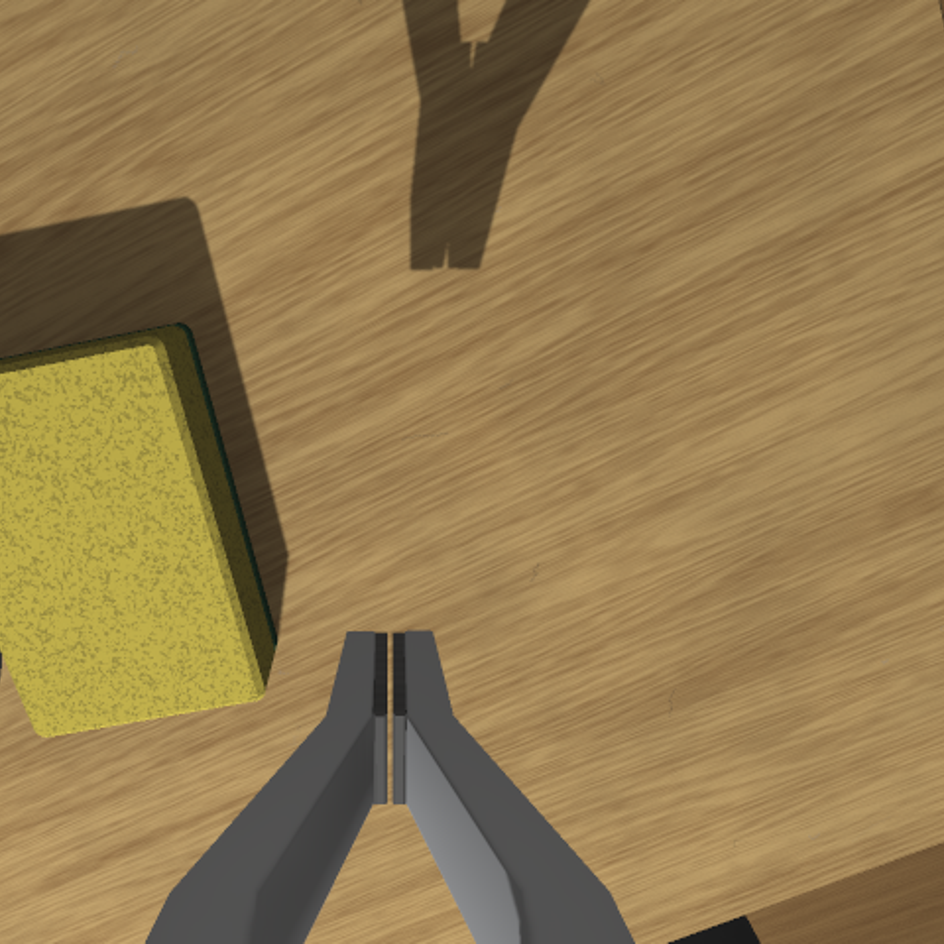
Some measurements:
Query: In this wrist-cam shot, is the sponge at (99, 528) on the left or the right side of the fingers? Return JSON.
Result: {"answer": "left"}
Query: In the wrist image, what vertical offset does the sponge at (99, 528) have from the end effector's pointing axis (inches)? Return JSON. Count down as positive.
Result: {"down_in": -0.6}
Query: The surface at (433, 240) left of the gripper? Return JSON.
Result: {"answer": false}
